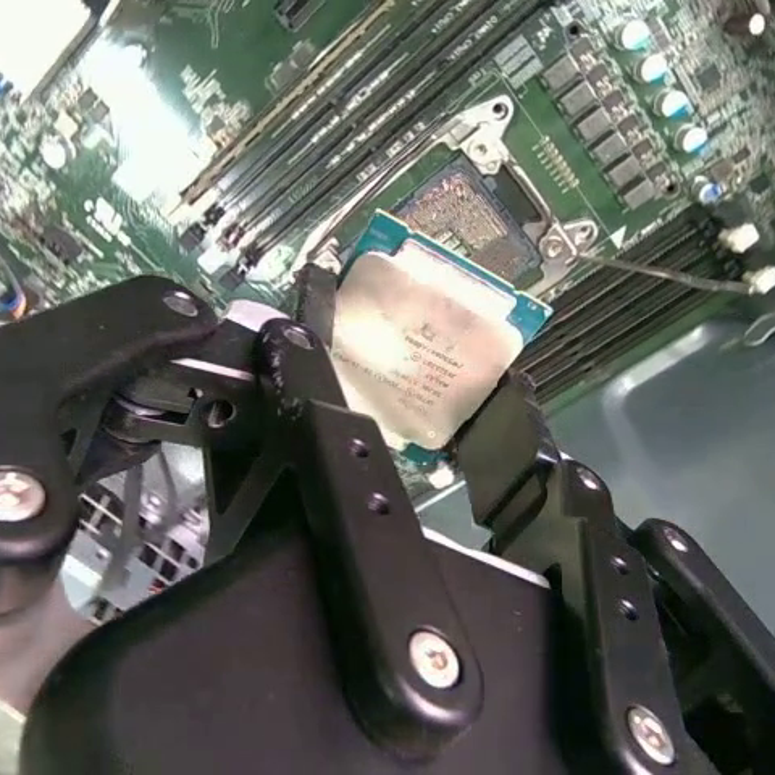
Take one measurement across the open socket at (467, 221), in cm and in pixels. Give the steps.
Real size ≈ 5.3 cm
Endpoints: (425, 183), (526, 274)
Size in the image = sqrt((526 - 425)^2 + (274 - 183)^2) = 136 px
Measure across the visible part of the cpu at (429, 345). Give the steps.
Real size ≈ 4.3 cm
Endpoints: (336, 291), (496, 384)
Size in the image = sqrt((496 - 336)^2 + (384 - 291)^2) = 185 px
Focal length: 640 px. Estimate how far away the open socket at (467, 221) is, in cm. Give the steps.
Depth = focal length * real size / size in the image = 640 * 5.3 / 136 = 24.9 cm
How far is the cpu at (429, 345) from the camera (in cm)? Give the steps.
Depth = focal length * real size / size in the image = 640 * 4.3 / 185 = 14.9 cm
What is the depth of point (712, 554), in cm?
19.3
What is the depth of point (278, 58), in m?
0.21
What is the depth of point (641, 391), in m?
0.26
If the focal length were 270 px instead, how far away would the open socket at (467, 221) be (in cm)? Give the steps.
Depth = focal length * real size / size in the image = 270 * 5.3 / 136 = 10.5 cm
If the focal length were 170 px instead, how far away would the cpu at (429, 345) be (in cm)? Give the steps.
Depth = focal length * real size / size in the image = 170 * 4.3 / 185 = 4.0 cm
